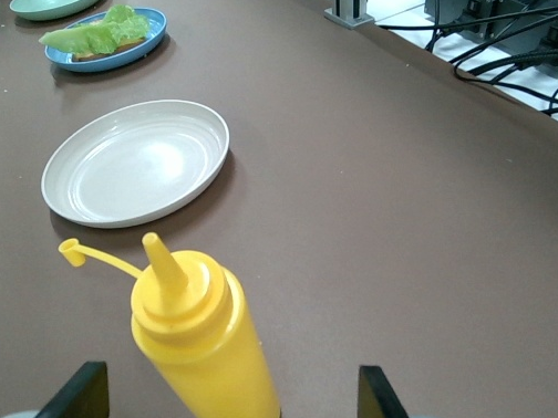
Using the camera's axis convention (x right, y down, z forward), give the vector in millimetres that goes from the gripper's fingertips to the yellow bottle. [-16, -22, -6]
